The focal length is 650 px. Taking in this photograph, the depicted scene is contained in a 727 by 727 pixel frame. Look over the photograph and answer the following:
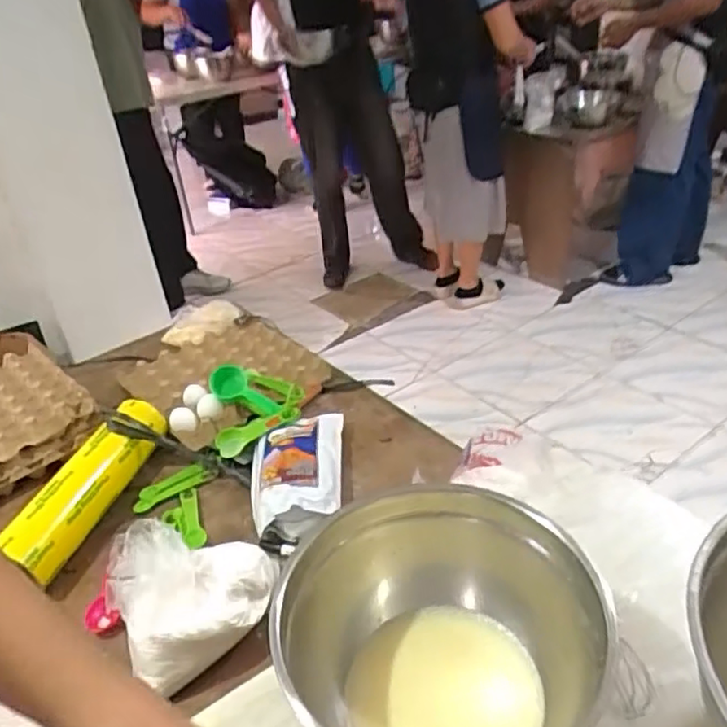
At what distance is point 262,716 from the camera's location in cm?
57.1

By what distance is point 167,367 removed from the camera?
1171 millimetres

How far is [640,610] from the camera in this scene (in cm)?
64.2

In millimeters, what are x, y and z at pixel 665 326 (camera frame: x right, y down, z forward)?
(1112, -135, 2388)

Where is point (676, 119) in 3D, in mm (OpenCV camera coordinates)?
(1200, -935, 2485)

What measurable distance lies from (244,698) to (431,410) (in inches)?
60.11

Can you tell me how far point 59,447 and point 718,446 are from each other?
5.285ft

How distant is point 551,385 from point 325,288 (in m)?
1.076

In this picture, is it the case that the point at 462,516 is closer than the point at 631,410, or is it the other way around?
the point at 462,516

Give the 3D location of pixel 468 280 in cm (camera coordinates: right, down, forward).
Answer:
(41.9, -33.2, 259.7)

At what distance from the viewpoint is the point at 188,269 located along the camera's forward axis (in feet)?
8.353

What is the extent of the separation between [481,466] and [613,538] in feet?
0.551

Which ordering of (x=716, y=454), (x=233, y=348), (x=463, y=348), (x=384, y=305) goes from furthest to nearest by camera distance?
(x=384, y=305) → (x=463, y=348) → (x=716, y=454) → (x=233, y=348)

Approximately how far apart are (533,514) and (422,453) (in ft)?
1.440

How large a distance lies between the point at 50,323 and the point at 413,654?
183.2 centimetres

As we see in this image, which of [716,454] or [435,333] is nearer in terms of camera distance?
[716,454]

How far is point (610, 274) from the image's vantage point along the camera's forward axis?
273.8 centimetres

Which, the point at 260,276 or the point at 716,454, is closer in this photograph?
the point at 716,454

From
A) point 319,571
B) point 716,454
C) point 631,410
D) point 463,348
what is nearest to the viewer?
point 319,571

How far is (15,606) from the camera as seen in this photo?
0.982 ft

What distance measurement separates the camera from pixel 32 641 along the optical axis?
0.292 metres

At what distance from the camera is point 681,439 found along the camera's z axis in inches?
73.73

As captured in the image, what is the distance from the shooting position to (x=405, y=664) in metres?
0.583
